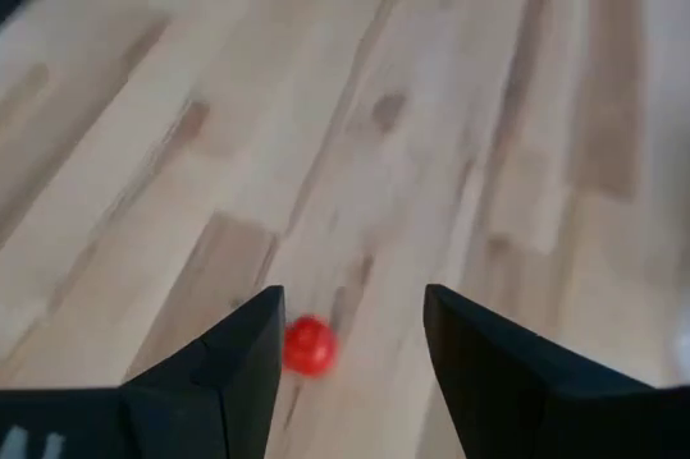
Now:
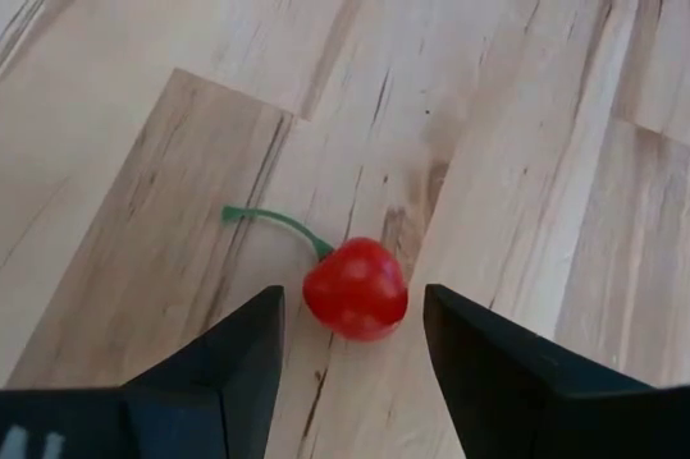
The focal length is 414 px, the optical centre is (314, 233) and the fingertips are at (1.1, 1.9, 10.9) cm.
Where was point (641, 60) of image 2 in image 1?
[491, 193]
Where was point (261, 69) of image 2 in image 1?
[263, 208]
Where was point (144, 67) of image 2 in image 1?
[197, 209]
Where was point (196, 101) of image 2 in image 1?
[224, 231]
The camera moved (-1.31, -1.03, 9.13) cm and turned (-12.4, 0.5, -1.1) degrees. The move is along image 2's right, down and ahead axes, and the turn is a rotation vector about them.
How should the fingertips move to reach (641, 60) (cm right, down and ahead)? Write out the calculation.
Same point in image 1: (491, 193)
Lens distortion: small
Corrected for the turn = (491, 193) rotated by (12.4, -0.5, 1.1) degrees = (496, 103)
Parallax in x = 496 - 641 = -145 px
Pixels from centre = 496 - 314 = 182 px
Depth = (focal length · move right - pixels from centre · move ahead) / parallax = (414 · (-1.31) - 182 · 9.13) / (-145) = (-542.34 - 1661.66) / (-145) = -2204 / (-145) = 15.2 cm
Right of the camera ≈ 12.2 cm
Down from the camera ≈ -6.4 cm
Offset = (right, down, depth) - fingertips = (12.2, -6.4, 15.2) - (1.1, 1.9, 10.9) = (11.1, -8.3, 4.3) cm
Between the fingers? no
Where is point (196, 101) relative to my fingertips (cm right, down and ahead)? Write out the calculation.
Same point in image 1: (224, 231)
Lens distortion: small
Corrected for the turn = (224, 231) rotated by (12.4, -0.5, 1.1) degrees = (219, 138)
Parallax in y = 138 - 101 = 37 px
Pixels from centre = 138 - 233 = -95 px
Depth = (focal length · move down - pixels from centre · move ahead) / parallax = (414 · (-1.03) - (-95) · 9.13) / 37 = (-426.42 - (-867.35)) / 37 = 440.93 / 37 = 11.9 cm
Right of the camera = (x - centre x) · depth / focal length = (196 - 314) · 11.9 / 414 = -3.4 cm
Down from the camera = (y - centre y) · depth / focal length = (101 - 233) · 11.9 / 414 = -3.8 cm
Offset = (right, down, depth) - fingertips = (-3.4, -3.8, 11.9) - (1.1, 1.9, 10.9) = (-4.5, -5.7, 1.0) cm
Between the fingers? no
